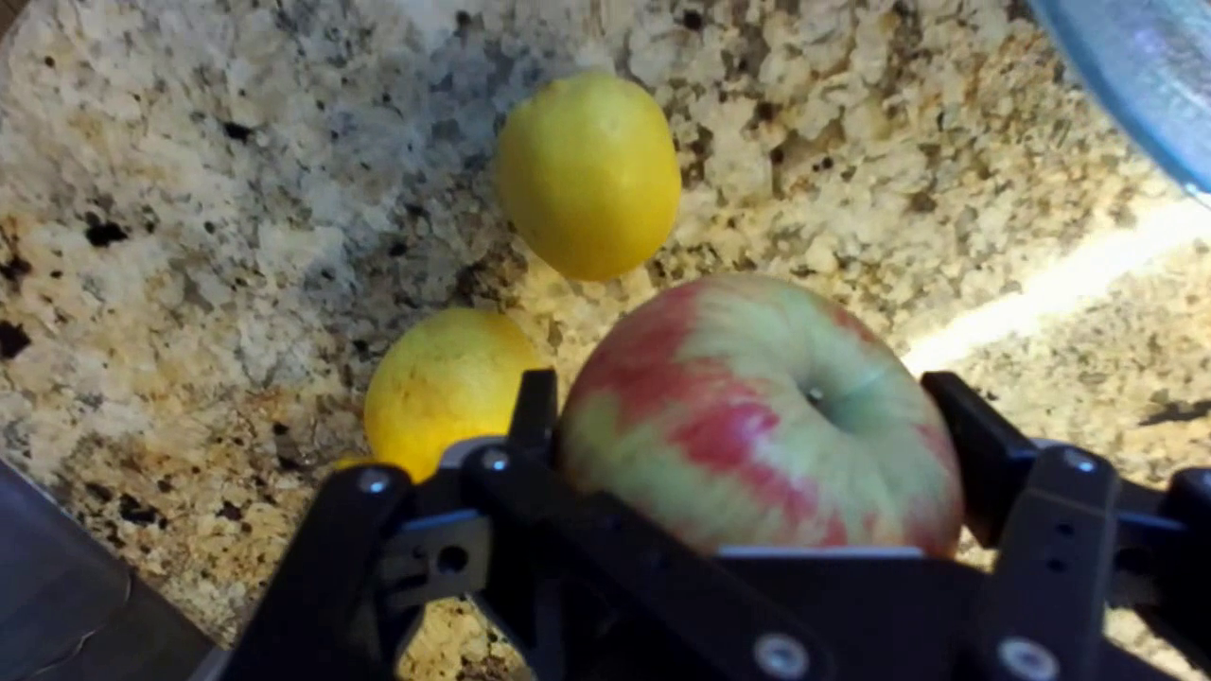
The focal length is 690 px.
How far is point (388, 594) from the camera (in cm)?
10.7
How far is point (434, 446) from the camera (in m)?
0.22
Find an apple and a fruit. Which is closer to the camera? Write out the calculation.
Apple: at (750, 419), depth ≈ 11.4 cm
Fruit: at (587, 154), depth ≈ 18.9 cm
Comparison: 11.4 < 18.9
Closer: apple
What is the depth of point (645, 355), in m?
0.13
